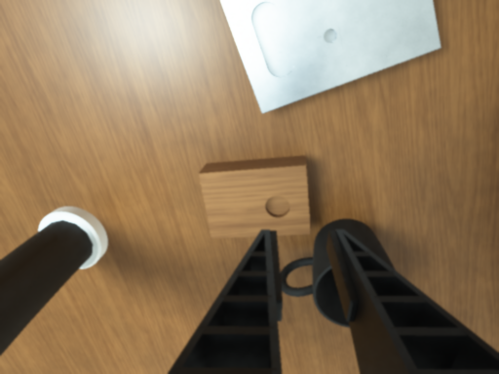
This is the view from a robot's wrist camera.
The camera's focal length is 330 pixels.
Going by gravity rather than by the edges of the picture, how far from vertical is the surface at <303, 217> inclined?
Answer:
90 degrees
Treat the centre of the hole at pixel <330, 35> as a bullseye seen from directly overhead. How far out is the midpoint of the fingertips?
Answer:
6.9 cm
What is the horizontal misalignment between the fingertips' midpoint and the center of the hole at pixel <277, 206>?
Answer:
11.1 cm
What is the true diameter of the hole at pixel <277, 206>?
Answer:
2.7 cm
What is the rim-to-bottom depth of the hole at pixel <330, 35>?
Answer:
1.0 cm
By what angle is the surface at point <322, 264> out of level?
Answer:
89 degrees
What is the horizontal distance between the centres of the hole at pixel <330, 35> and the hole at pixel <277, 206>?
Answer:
17.9 cm
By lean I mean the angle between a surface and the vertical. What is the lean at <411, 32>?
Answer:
90 degrees
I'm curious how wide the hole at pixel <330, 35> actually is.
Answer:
1.2 cm
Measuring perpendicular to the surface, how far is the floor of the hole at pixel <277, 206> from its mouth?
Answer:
0.8 cm
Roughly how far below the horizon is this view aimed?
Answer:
66 degrees
